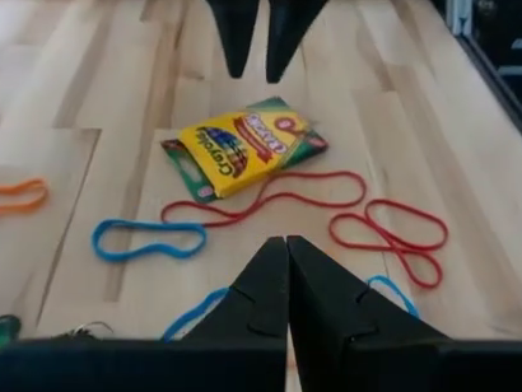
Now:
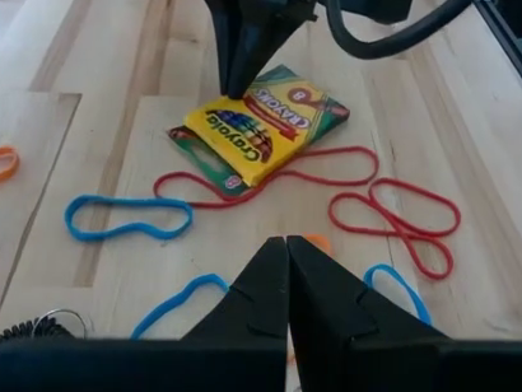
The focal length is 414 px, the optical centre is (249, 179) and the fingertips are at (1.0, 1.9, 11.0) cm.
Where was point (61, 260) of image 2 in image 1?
[90, 278]
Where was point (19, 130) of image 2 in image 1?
[46, 163]
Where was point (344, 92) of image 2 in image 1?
[328, 125]
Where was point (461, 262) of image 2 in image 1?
[450, 273]
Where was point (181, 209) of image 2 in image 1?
[195, 231]
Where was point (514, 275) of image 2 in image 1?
[498, 284]
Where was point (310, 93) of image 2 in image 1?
[294, 123]
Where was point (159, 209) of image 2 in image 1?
[176, 231]
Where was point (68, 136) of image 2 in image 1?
[90, 168]
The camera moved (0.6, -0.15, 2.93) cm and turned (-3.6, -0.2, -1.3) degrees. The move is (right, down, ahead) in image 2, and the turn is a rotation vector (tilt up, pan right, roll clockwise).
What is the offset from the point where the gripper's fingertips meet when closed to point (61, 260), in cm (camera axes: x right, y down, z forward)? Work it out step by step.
In image 1: (90, 278)
Lens distortion: small
With the camera's turn undone = (90, 278) rotated by (3.6, 0.2, 1.3) degrees = (92, 247)
Parallax in x = 92 - 61 = 31 px
Pixels from centre = 92 - 249 = -157 px
Depth = (focal length * move right - pixels from centre * move ahead) / parallax = (414 * 0.6 - (-157) * 2.93) / 31 = (248.4 - (-460.01)) / 31 = 708.41 / 31 = 22.9 cm
Right of the camera = (x - centre x) * depth / focal length = (61 - 249) * 22.9 / 414 = -10.4 cm
Down from the camera = (y - centre y) * depth / focal length = (260 - 179) * 22.9 / 414 = 4.5 cm
Offset = (right, down, depth) - fingertips = (-10.4, 4.5, 22.9) - (1.0, 1.9, 11.0) = (-11.4, 2.6, 11.9) cm
Between the fingers? no
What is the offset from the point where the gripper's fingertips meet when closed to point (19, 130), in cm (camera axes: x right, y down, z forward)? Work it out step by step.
In image 1: (46, 163)
Lens distortion: small
With the camera's turn undone = (46, 163) rotated by (3.6, 0.2, 1.3) degrees = (48, 132)
Parallax in x = 48 - 19 = 29 px
Pixels from centre = 48 - 249 = -201 px
Depth = (focal length * move right - pixels from centre * move ahead) / parallax = (414 * 0.6 - (-201) * 2.93) / 29 = (248.4 - (-588.93)) / 29 = 837.33 / 29 = 28.9 cm
Right of the camera ≈ -16.2 cm
Down from the camera ≈ -3.5 cm
Offset = (right, down, depth) - fingertips = (-16.2, -3.5, 28.9) - (1.0, 1.9, 11.0) = (-17.2, -5.4, 17.9) cm
Between the fingers? no
